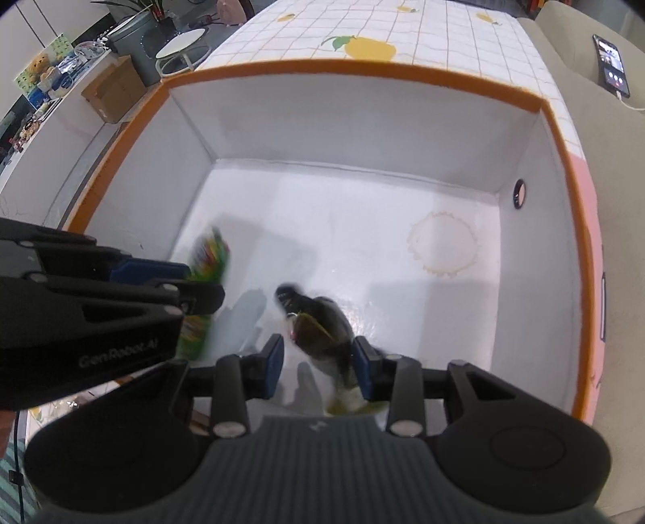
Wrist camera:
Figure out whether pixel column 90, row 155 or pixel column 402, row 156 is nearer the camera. Pixel column 402, row 156.
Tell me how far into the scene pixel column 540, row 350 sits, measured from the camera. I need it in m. 0.122 m.
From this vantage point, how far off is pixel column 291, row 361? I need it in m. 0.212 m.
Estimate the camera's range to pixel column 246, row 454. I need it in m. 0.048 m.
